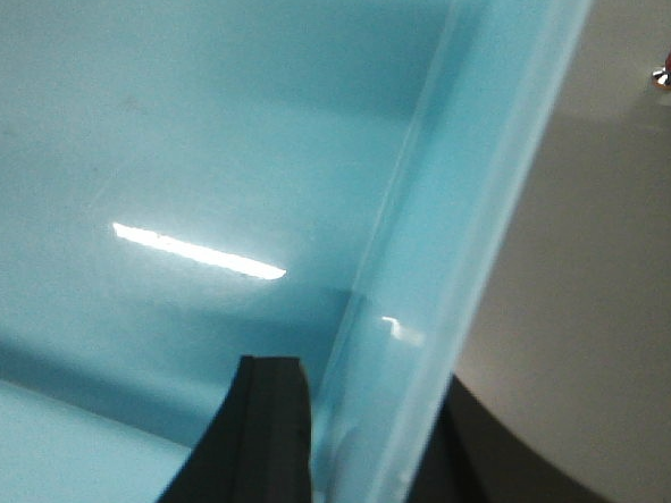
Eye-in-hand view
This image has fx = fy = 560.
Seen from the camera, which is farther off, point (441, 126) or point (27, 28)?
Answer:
Point (27, 28).
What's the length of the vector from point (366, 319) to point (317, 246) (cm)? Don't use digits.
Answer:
Three centimetres.
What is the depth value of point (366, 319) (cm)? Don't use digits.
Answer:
Sixteen centimetres.
